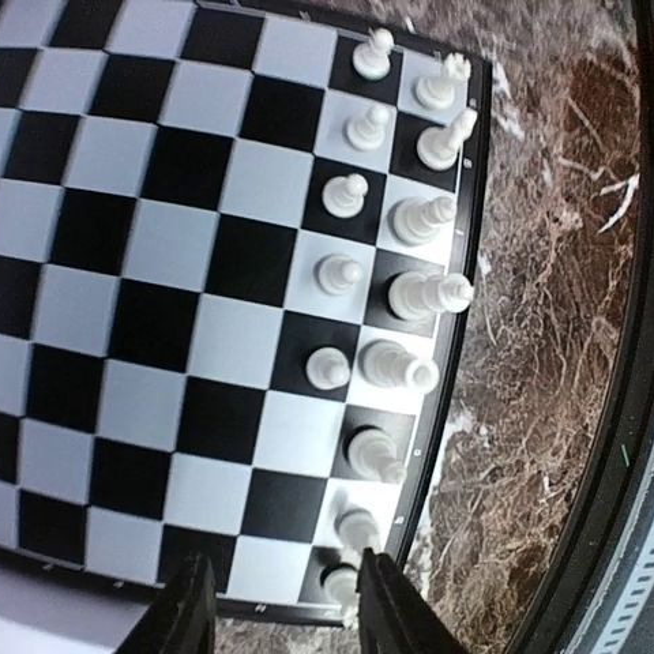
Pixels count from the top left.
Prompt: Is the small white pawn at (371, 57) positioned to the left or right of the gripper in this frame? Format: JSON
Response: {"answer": "right"}

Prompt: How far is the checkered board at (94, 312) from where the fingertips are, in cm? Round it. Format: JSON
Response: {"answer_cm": 12}

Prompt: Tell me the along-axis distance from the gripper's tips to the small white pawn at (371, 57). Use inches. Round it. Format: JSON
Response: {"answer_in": 6}

